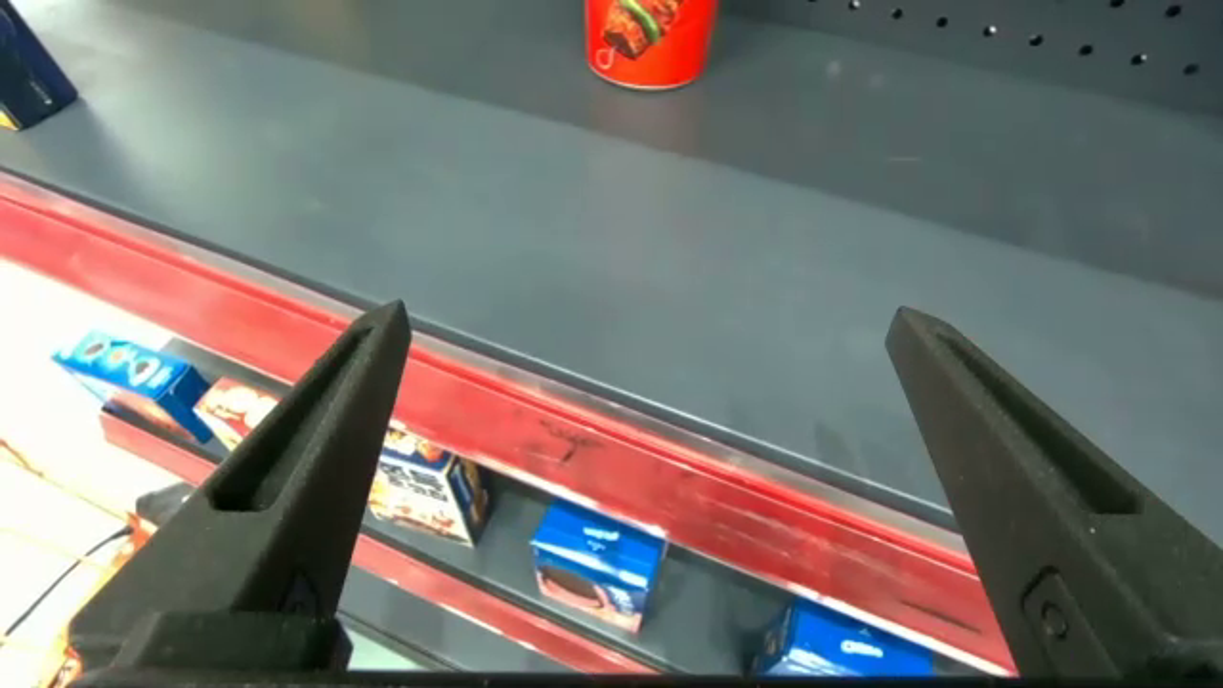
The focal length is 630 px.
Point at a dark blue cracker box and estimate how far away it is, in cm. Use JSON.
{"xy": [142, 381], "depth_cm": 61.7}
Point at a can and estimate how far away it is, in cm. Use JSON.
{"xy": [646, 35], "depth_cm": 34.4}
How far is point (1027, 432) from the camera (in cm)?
9.2
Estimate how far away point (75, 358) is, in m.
0.63
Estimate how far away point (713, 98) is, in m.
0.38
